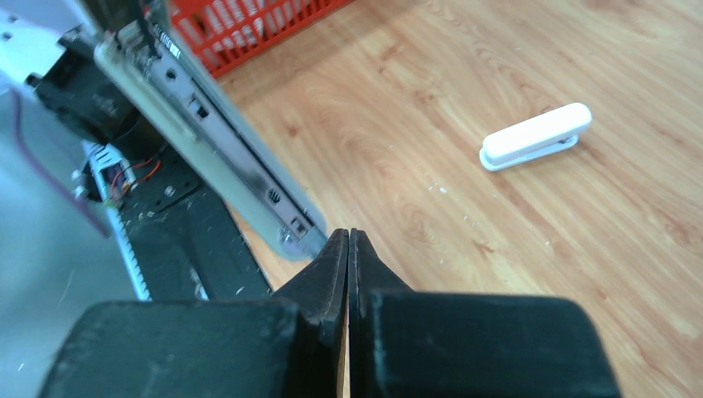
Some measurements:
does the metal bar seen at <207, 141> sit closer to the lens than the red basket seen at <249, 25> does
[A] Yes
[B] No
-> A
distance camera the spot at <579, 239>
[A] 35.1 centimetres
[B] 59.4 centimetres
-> A
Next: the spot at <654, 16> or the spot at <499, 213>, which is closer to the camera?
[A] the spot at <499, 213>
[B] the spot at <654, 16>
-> A
